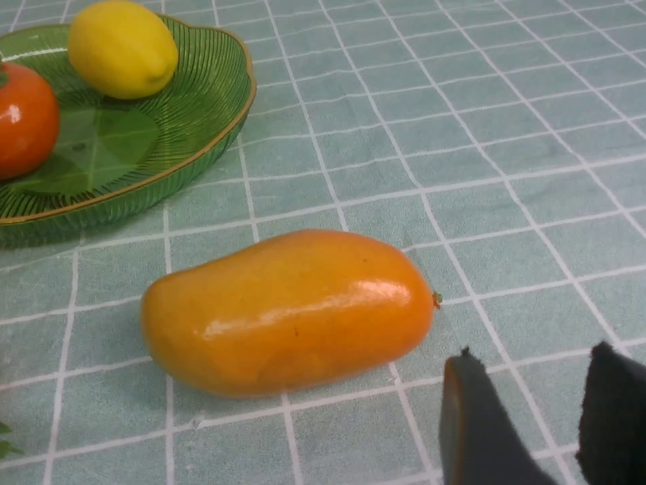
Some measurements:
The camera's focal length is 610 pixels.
depth order point <289, 329> vs point <528, 87> - farther:
point <528, 87>
the mango at <289, 310> depth from viewpoint:
22.6 centimetres
nearer item, point <457, 163> vs point <585, 267>:
point <585, 267>
depth reading for point <210, 147>:
34.2 centimetres
point <387, 47> observed depth:
49.1 centimetres
sensor-to-point <176, 60> distance:
43.8 centimetres
